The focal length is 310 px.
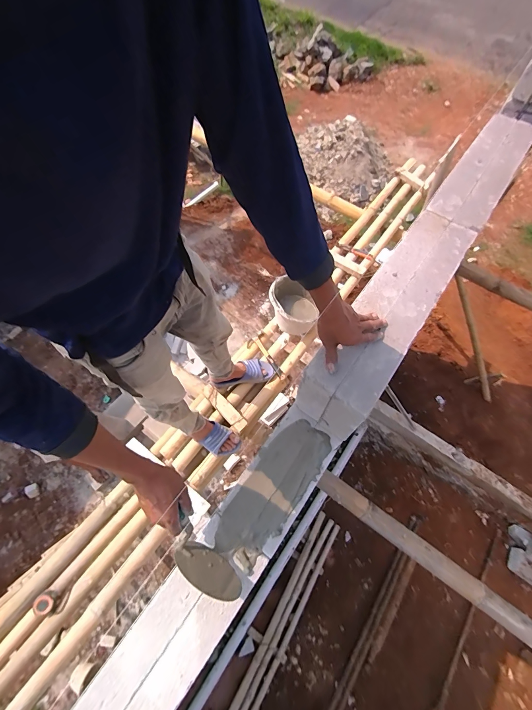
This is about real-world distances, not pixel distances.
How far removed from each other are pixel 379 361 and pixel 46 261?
0.561 metres

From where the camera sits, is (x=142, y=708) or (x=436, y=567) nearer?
(x=142, y=708)

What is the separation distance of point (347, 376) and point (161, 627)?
59.9cm

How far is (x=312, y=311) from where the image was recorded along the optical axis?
1.589 meters

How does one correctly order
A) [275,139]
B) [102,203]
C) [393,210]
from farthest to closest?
[393,210]
[275,139]
[102,203]

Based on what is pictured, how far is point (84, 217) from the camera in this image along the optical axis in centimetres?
25.6

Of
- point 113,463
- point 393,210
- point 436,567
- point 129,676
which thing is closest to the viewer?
point 113,463

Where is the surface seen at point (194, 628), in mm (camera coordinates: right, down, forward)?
(-137, 522, 599)

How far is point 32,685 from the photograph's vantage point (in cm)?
97.1

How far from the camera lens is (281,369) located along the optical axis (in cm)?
146.9

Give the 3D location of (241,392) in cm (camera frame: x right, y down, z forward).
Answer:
(-11.3, 17.4, 145.4)

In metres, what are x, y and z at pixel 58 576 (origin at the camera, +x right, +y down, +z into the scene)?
(-0.764, 0.816, 1.155)

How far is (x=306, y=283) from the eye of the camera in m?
0.490

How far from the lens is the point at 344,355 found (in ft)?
2.085

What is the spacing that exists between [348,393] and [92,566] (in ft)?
4.031

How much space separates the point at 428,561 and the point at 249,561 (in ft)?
3.287

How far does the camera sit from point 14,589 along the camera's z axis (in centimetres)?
186.8

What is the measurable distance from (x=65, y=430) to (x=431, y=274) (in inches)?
30.71

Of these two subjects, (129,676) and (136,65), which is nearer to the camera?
(136,65)

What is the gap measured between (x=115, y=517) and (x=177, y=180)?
1.344 meters

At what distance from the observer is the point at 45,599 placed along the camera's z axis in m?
1.093

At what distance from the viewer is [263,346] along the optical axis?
5.009ft

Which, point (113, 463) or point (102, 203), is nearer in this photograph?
point (102, 203)
